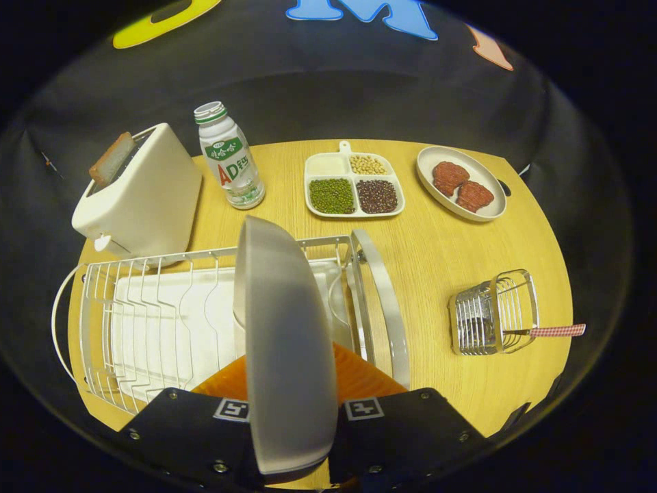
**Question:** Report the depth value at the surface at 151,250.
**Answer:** 21.7 cm

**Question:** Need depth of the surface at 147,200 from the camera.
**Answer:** 19.1 cm

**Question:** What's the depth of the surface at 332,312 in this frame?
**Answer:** 24.9 cm

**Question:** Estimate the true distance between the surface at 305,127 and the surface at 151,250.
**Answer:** 39.0 cm

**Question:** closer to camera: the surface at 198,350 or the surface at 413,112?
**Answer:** The surface at 198,350

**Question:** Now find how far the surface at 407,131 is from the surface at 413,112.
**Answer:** 5.9 cm

